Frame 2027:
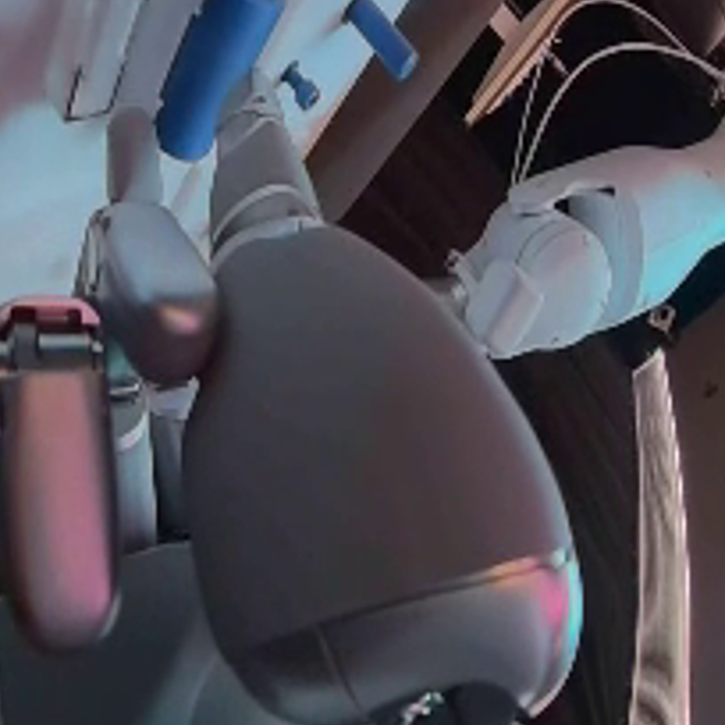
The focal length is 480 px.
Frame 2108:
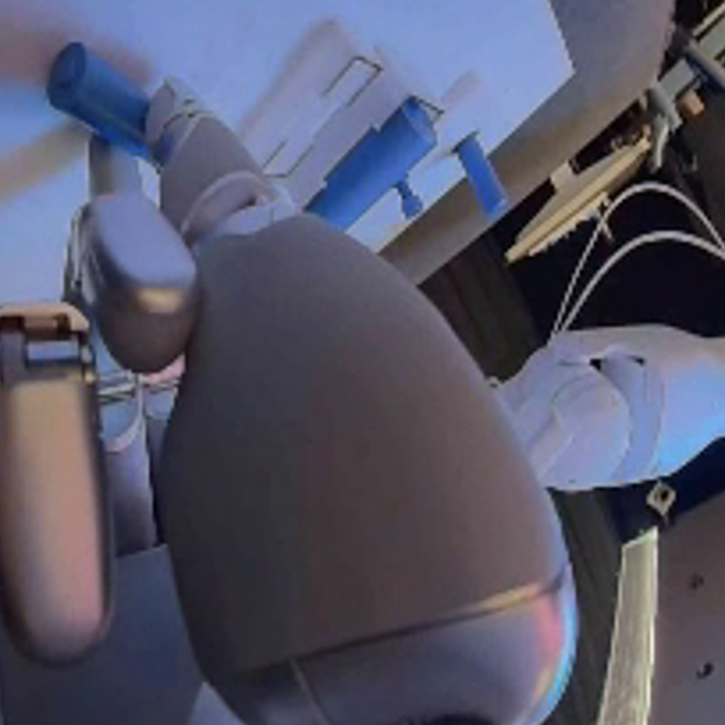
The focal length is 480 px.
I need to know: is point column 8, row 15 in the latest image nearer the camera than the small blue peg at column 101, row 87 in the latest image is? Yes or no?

Yes.

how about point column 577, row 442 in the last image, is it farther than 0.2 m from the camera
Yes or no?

Yes.

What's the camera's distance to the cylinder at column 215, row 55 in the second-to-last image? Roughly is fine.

It's roughly 0.13 m from the lens.

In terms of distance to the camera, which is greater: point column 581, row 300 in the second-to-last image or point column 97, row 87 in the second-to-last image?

Point column 581, row 300 in the second-to-last image is more distant.

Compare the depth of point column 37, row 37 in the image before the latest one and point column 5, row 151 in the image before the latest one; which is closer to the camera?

Point column 37, row 37 in the image before the latest one, it seems.

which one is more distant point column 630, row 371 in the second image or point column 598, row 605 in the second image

That's point column 598, row 605 in the second image.

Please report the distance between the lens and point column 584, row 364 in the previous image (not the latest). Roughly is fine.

About 2.35 m from the camera.

